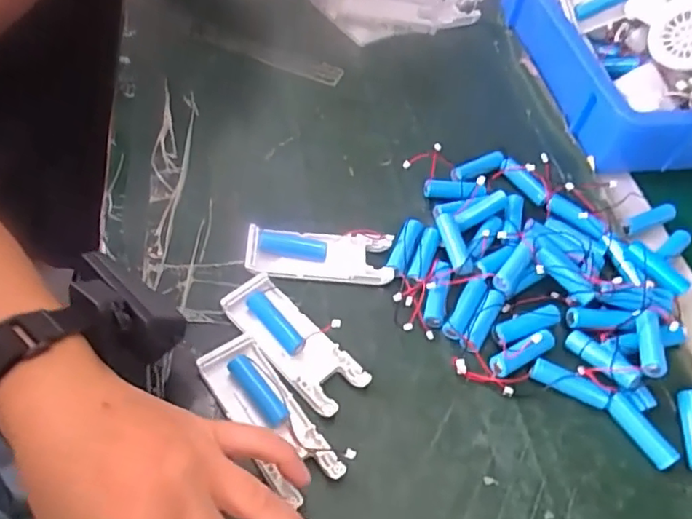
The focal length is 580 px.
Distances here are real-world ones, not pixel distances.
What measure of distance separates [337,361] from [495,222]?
171 mm

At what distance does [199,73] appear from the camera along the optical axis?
0.538 meters

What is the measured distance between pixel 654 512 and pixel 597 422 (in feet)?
0.189

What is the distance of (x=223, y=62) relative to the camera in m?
0.553

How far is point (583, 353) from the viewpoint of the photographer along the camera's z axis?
0.392 meters

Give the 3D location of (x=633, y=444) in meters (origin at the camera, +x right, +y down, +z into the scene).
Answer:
(0.181, 0.117, 0.371)

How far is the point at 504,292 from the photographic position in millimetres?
410

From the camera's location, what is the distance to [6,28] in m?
0.570

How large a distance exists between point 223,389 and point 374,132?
0.270 meters

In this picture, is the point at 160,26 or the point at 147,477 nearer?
the point at 147,477

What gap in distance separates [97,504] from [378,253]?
0.253 m

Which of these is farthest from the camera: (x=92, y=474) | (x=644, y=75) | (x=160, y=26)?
(x=160, y=26)

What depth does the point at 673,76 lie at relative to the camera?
1.601 feet

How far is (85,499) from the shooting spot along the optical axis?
245mm

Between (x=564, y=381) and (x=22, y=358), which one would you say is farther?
(x=564, y=381)

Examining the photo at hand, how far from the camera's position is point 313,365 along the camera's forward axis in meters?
0.377

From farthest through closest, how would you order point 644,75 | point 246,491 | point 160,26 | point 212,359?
point 160,26 > point 644,75 > point 212,359 > point 246,491

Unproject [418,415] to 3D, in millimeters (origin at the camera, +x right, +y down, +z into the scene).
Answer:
(45, 98, 364)

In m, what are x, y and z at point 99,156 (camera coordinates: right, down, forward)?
(-0.295, -0.123, 0.677)

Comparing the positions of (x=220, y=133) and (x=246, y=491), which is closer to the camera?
(x=246, y=491)

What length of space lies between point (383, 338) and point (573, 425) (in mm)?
133

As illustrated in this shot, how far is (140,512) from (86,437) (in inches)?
1.65

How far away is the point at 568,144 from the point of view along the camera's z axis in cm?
51.3
